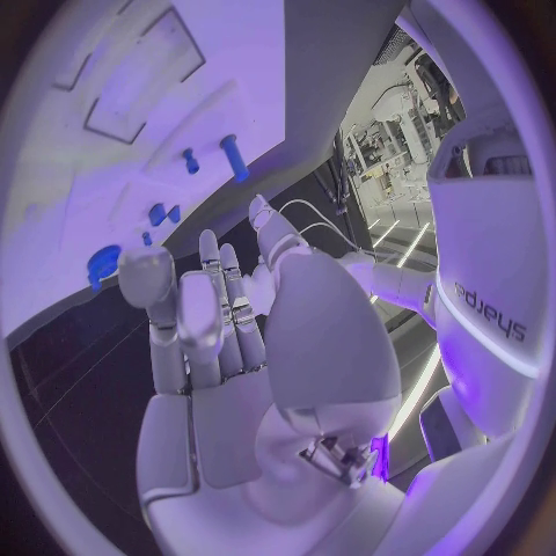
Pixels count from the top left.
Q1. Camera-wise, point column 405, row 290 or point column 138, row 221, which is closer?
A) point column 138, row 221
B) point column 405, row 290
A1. A)

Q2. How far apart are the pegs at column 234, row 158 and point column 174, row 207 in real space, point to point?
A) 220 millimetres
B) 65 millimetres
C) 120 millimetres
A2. C)

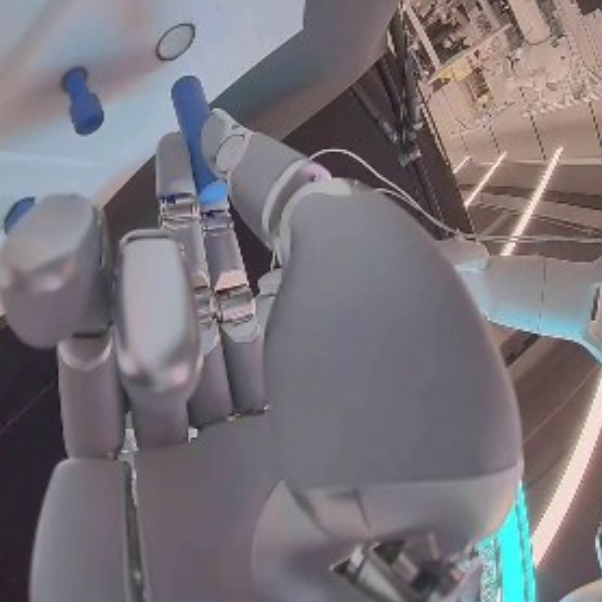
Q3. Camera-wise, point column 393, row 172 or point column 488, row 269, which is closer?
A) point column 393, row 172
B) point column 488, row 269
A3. B)

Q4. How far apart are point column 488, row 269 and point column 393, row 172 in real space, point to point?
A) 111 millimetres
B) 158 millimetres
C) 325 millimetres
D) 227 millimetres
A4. C)

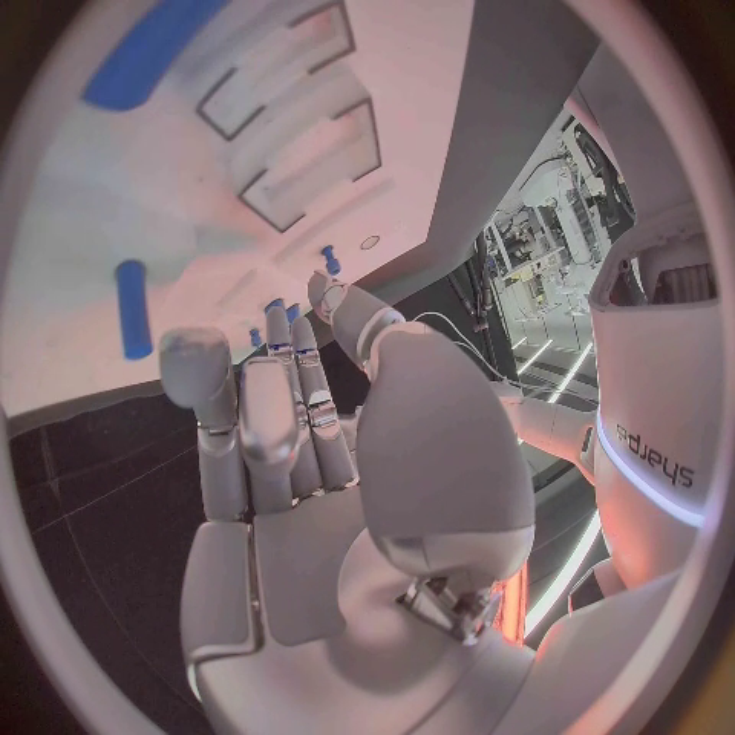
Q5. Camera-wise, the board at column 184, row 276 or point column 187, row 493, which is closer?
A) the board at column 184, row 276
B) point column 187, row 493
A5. A)

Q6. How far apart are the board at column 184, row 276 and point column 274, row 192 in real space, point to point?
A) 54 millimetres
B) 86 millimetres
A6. B)

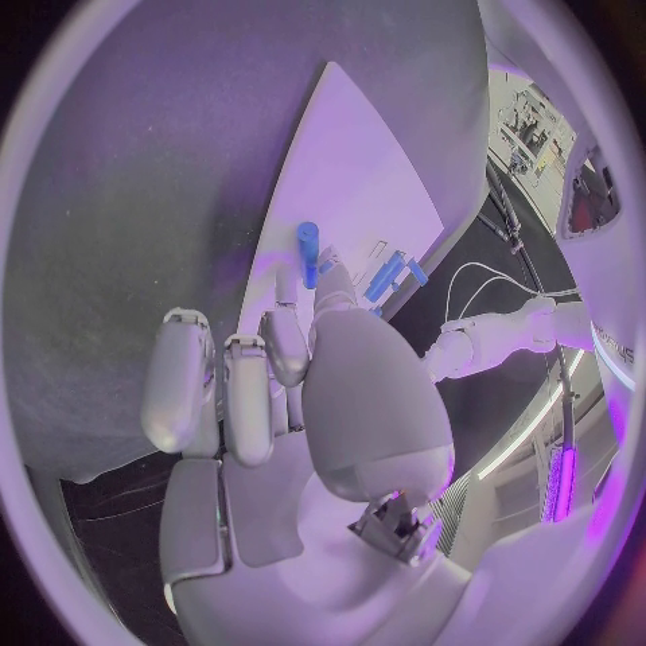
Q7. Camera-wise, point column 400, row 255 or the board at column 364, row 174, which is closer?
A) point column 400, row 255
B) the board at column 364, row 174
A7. B)

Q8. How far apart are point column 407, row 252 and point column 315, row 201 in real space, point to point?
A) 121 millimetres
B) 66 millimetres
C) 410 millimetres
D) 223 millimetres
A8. D)

